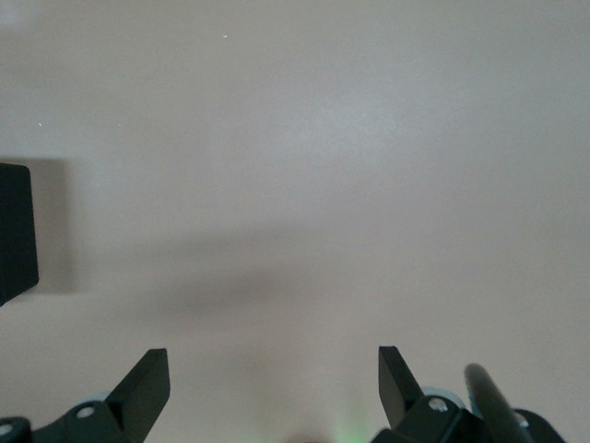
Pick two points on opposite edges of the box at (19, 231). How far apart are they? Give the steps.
Physical size ≈ 22.2 cm
Edge pixels: (19, 165), (19, 294)
Size in pixels = 294 - 165 = 129 px
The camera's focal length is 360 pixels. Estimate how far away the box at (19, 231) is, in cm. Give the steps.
Depth = focal length · physical size / size in pixels = 360 · 22.2 / 129 = 62.0 cm
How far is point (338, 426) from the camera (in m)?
0.717
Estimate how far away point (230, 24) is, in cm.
61.0
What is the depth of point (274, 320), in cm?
68.5
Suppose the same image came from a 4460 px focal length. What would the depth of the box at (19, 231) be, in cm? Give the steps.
Depth = focal length · physical size / size in pixels = 4460 · 22.2 / 129 = 767.5 cm
